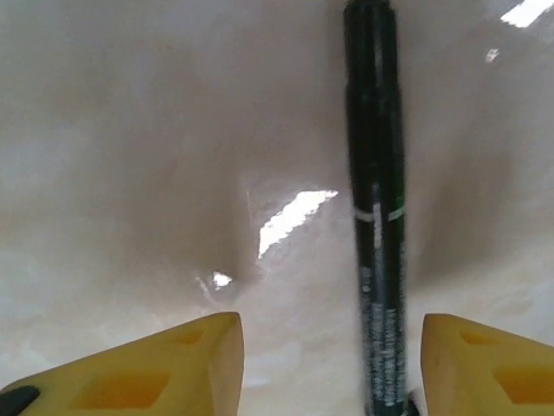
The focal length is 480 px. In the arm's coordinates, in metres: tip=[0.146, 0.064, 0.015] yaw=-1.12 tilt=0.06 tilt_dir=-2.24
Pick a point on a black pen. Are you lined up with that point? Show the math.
Black pen: at (376, 223)
Going straight down, the gripper lands at: (331, 296)
Error right in the image ≈ 0.007 m
Error up in the image ≈ 0.024 m
Image right, in the arm's axes = (cos(yaw), sin(yaw)) = (cos(-1.12), sin(-1.12)) = (0.436, -0.900)
Image up, in the arm's axes = (-sin(yaw), cos(yaw)) = (0.900, 0.436)
Move = error right * image right + error up * image up = 0.007 * (0.436, -0.900) + 0.024 * (0.900, 0.436) = (0.025, 0.004) m
Target = tip + move = (0.146, 0.064) + (0.025, 0.004) = (0.171, 0.068) m
Distance to move = sqrt(0.025^2 + 0.004^2) = 0.025 m
Lined up (within 0.02 m)? 0.025 >= 0.02, so no
